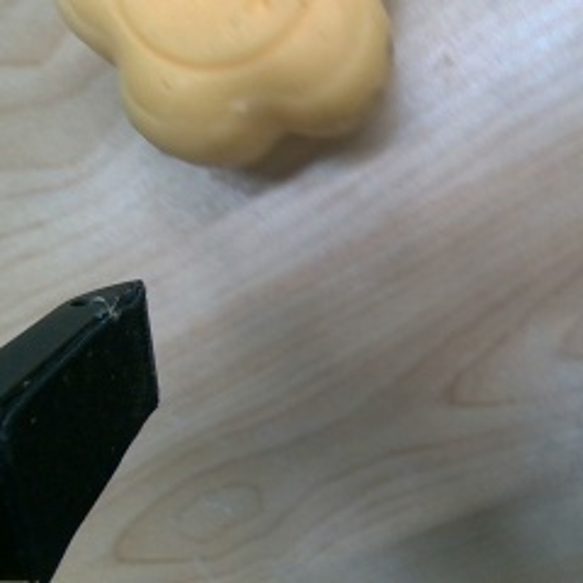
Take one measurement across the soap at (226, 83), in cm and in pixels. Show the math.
Physical size: about 4.7 cm
Opposite edges: (122, 83), (387, 83)
Size in the image = 387 - 122 = 265 px
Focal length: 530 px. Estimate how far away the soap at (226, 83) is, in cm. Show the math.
Distance = focal length * physical size / size in the image = 530 * 4.7 / 265 = 9.4 cm
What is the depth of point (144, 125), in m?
0.10
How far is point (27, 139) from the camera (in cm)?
13.0
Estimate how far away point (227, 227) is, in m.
0.13
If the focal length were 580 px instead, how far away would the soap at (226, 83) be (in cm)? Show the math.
Distance = focal length * physical size / size in the image = 580 * 4.7 / 265 = 10.3 cm
